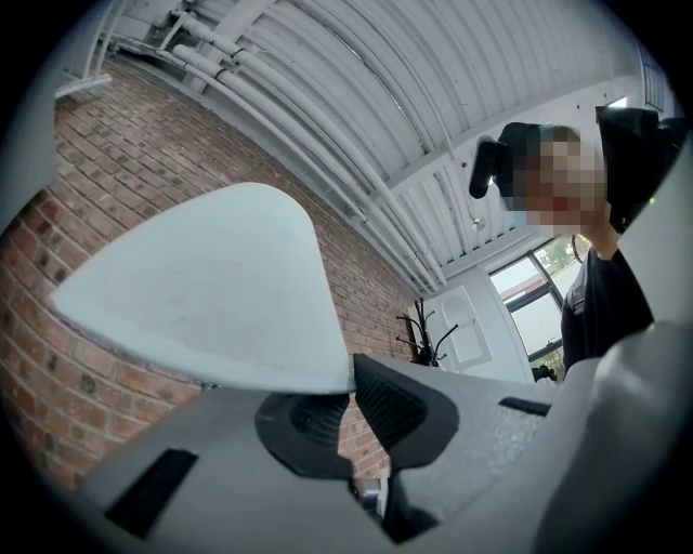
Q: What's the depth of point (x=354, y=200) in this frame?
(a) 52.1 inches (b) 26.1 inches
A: (a)
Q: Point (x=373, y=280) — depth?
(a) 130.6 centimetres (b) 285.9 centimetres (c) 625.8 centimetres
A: (a)
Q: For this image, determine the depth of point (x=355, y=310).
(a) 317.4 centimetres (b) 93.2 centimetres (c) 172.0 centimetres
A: (b)
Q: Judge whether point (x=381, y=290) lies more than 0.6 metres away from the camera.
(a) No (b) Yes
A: (b)
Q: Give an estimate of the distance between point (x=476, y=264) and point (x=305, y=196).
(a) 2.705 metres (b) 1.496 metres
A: (a)
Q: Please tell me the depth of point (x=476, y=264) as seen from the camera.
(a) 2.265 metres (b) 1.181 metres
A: (a)
